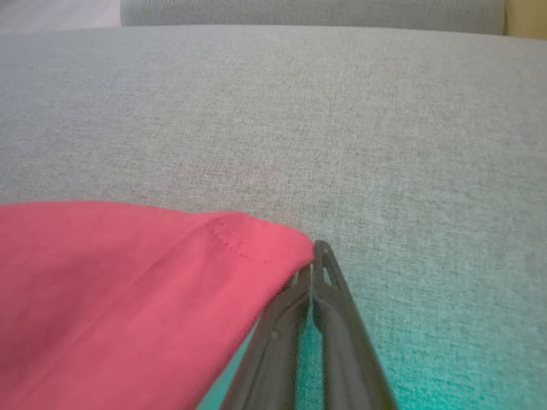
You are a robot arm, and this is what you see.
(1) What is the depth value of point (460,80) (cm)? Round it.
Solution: Around 16 centimeters.
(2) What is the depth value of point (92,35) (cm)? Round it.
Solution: Around 28 centimeters.
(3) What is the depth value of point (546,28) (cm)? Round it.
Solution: Around 28 centimeters.
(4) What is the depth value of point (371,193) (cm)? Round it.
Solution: Around 12 centimeters.
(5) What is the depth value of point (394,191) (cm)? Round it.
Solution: Around 12 centimeters.
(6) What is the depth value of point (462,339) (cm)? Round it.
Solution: Around 8 centimeters.
